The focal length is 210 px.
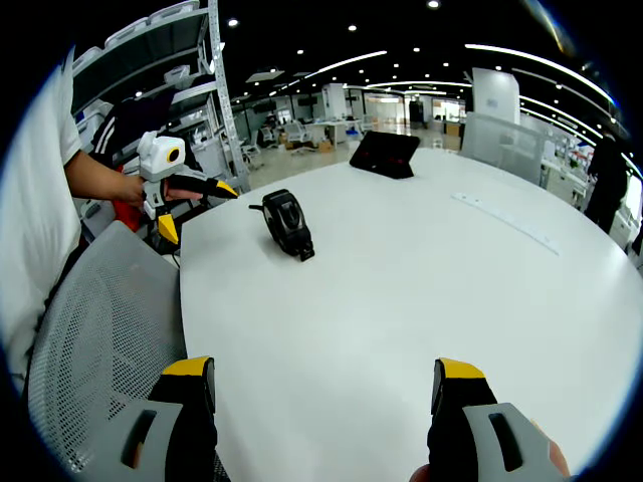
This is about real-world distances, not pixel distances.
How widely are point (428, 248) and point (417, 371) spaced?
173mm

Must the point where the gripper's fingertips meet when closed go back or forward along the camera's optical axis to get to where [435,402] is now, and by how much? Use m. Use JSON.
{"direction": "back", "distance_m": 0.051}

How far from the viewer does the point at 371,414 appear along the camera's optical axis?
12.9 centimetres

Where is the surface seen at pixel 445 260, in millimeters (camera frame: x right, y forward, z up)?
(158, 247, -7)

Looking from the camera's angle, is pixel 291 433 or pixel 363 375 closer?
pixel 291 433

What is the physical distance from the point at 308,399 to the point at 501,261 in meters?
0.298

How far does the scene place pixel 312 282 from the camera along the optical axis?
0.827ft

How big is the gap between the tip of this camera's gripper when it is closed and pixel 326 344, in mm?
65

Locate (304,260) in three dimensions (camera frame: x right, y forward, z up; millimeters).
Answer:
(-27, 286, -8)

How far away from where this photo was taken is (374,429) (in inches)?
4.67

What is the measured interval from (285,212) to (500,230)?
363 millimetres

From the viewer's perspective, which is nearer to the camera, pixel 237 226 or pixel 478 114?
pixel 237 226

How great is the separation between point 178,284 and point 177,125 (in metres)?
2.284

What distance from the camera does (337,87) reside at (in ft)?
13.973

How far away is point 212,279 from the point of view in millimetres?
282

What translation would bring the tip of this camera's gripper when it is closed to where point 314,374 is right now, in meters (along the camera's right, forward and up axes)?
(-0.013, 0.039, -0.042)

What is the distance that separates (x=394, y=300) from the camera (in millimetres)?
215

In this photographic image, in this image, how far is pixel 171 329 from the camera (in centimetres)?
22.5

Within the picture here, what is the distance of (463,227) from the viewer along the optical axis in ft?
0.976

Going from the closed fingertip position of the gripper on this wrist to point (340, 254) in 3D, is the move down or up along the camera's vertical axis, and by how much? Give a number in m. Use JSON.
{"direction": "up", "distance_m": 0.062}

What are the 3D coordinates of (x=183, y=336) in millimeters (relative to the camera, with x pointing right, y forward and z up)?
(-201, 237, -116)

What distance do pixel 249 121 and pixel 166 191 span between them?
578.7 cm

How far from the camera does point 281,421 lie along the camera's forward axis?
0.430ft

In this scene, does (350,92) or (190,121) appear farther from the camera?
(350,92)

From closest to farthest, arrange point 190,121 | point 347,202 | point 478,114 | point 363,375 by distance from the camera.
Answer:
point 363,375
point 347,202
point 478,114
point 190,121

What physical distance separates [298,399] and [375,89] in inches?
261.79

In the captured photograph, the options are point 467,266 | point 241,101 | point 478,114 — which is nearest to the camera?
point 467,266
